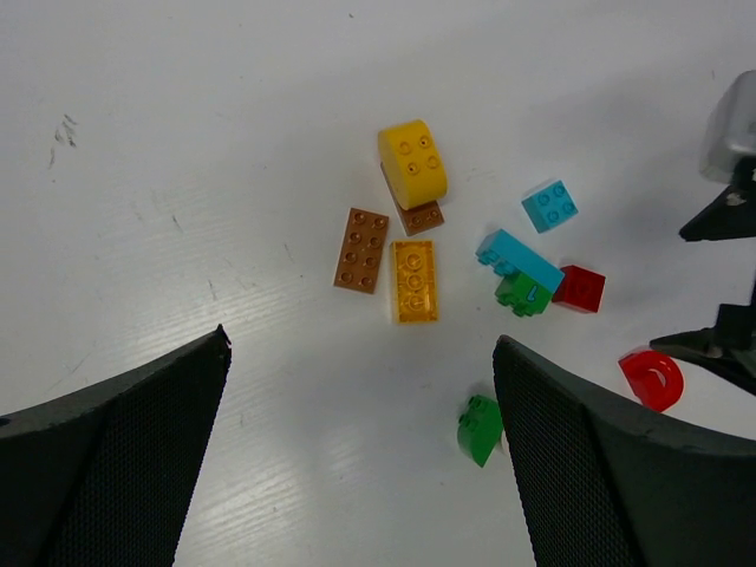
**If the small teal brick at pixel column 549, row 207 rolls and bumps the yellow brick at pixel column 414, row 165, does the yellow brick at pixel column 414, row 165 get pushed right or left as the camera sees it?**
left

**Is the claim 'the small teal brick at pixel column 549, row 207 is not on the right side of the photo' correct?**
no

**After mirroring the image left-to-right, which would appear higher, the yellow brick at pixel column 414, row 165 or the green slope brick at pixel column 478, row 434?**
the yellow brick

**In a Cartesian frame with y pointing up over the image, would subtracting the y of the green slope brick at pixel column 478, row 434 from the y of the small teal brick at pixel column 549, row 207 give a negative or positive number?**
positive

